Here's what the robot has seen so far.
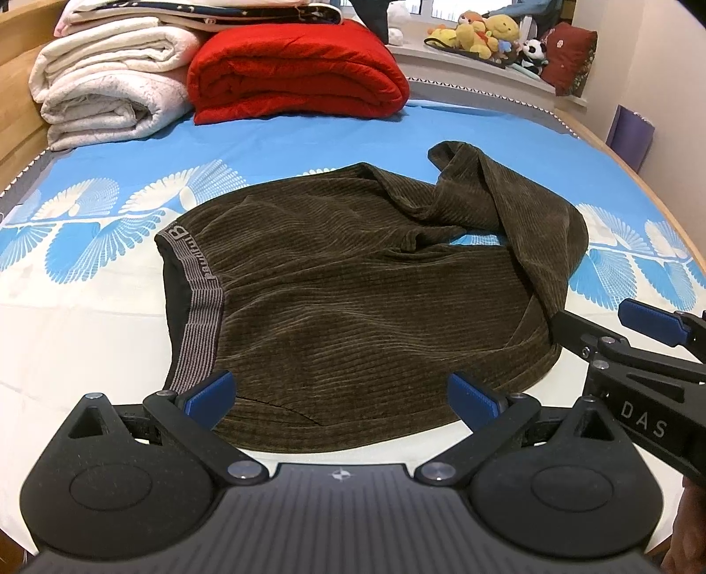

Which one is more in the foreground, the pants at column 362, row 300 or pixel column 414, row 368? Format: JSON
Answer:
{"result": "pixel column 414, row 368"}
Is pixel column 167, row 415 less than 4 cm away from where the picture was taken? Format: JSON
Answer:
{"result": false}
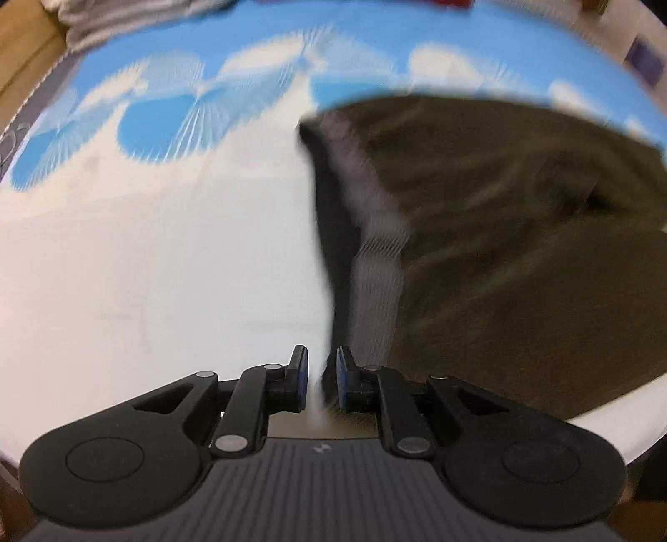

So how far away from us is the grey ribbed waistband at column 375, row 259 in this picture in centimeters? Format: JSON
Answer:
{"result_cm": 25.8}
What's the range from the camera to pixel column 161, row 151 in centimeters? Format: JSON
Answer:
{"result_cm": 32.9}
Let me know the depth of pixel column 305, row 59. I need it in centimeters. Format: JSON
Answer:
{"result_cm": 39.4}
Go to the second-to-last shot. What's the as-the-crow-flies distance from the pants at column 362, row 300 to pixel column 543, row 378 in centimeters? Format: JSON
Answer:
{"result_cm": 25.6}
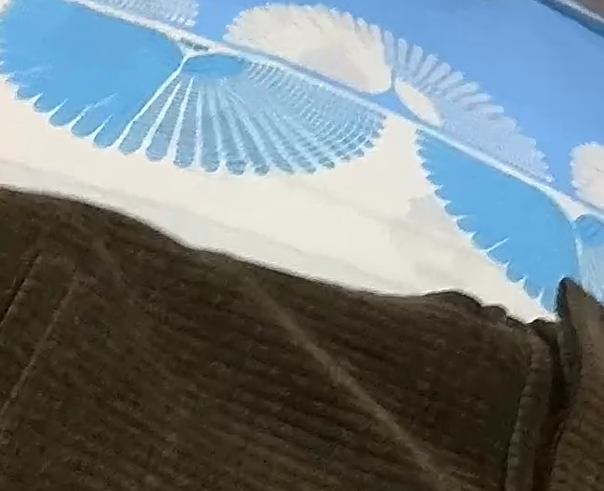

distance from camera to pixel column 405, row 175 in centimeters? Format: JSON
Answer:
{"result_cm": 44.6}
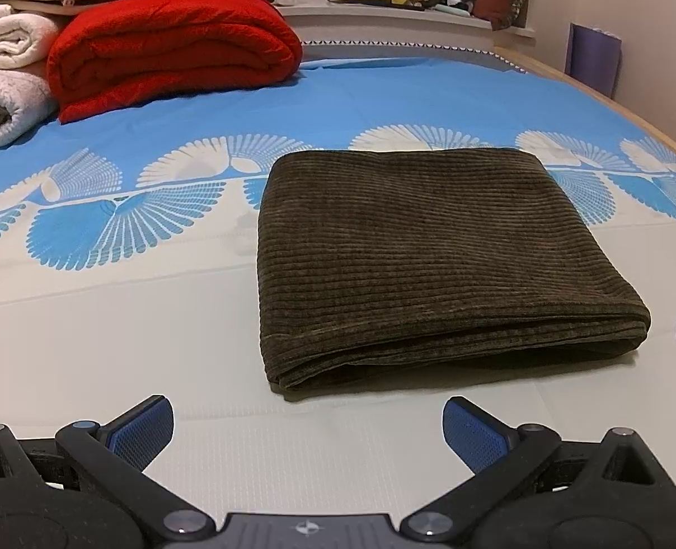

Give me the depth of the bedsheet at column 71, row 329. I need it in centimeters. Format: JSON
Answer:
{"result_cm": 32.0}
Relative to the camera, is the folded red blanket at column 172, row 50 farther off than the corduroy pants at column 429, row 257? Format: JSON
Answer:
{"result": true}
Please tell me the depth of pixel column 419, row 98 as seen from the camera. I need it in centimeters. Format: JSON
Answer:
{"result_cm": 82.4}
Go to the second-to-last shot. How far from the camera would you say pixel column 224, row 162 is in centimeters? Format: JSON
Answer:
{"result_cm": 38.3}
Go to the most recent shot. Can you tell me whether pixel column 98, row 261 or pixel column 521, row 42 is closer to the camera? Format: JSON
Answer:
{"result": "pixel column 98, row 261"}
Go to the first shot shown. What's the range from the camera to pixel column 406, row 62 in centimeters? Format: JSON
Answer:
{"result_cm": 105.5}
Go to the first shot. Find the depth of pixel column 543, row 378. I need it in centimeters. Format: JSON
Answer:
{"result_cm": 34.5}
